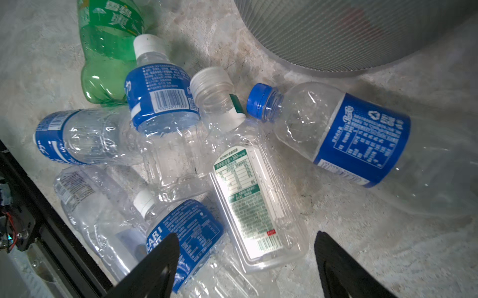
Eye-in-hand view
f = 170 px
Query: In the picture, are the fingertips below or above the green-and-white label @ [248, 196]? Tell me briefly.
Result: In the picture, the fingertips are below the green-and-white label @ [248, 196].
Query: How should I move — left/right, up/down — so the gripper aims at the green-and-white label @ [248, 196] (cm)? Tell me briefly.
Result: Move the gripper 0.4 centimeters to the right and 0.1 centimeters up.
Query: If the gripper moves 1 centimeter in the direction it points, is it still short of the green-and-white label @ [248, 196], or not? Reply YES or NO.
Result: YES
